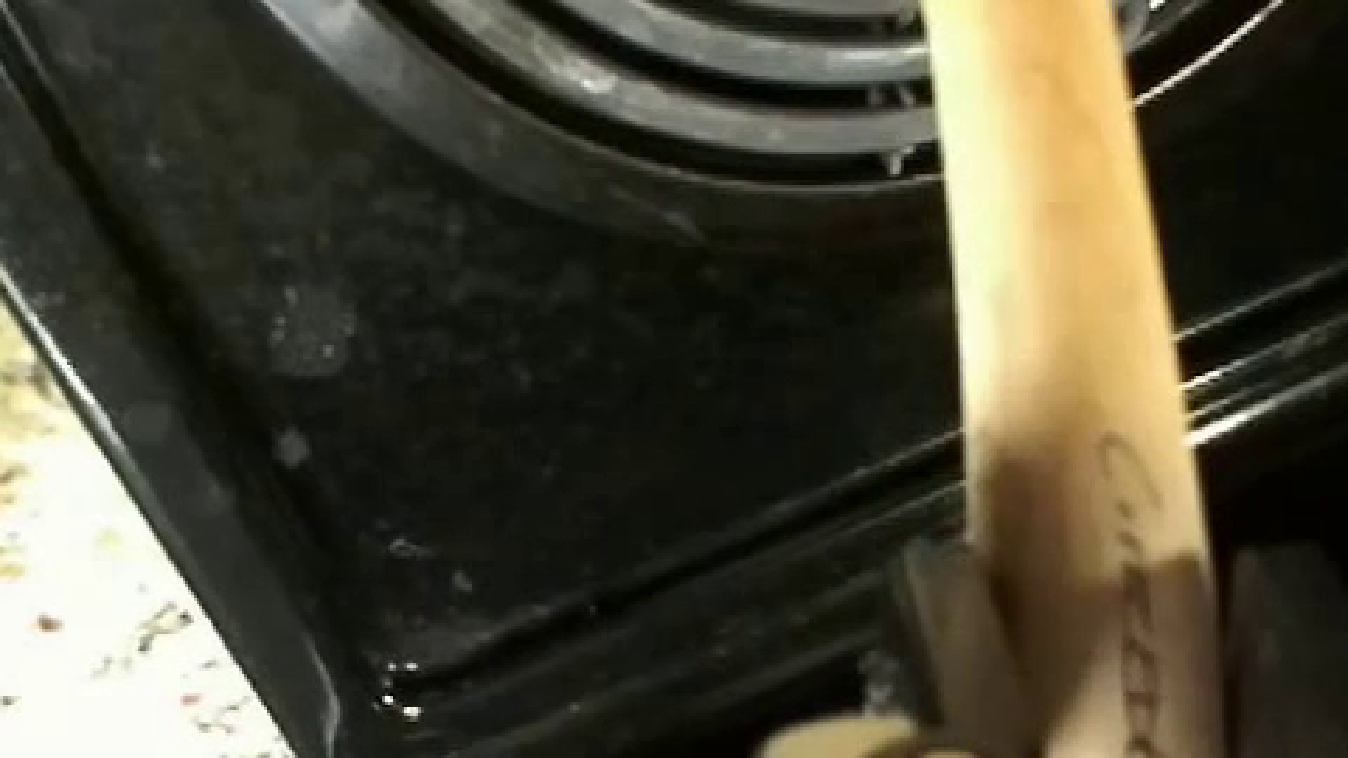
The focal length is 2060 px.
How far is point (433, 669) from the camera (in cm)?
37.5
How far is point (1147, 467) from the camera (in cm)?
16.2
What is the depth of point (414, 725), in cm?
37.3
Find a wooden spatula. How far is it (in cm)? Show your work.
Location: (1085, 498)
Edges: (957, 287), (1159, 255)
Span in pixels = √((1159 − 957)² + (287 − 255)²) = 205 px
Real span ≈ 1.6 cm
Depth = focal length × real span ÷ span in pixels = 2060 × 1.6 ÷ 205 = 16.1 cm
